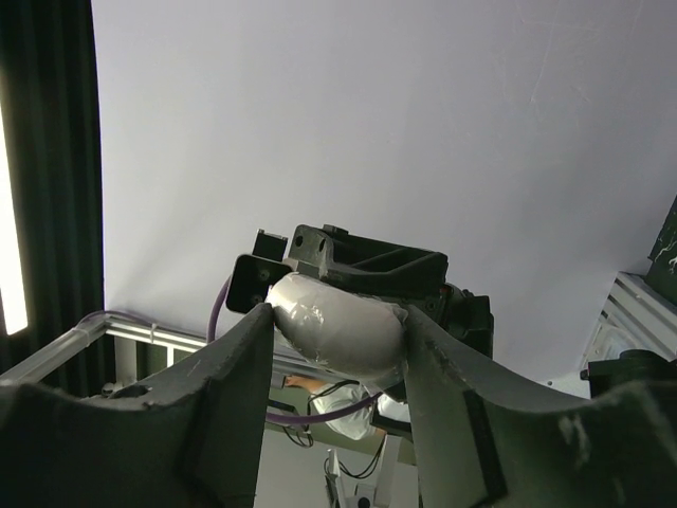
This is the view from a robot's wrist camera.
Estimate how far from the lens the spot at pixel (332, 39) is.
The spot at pixel (332, 39) sits about 0.610 meters away.
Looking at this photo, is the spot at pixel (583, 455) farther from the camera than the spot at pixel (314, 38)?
Nope.
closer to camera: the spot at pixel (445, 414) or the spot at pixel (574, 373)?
The nearer one is the spot at pixel (445, 414).
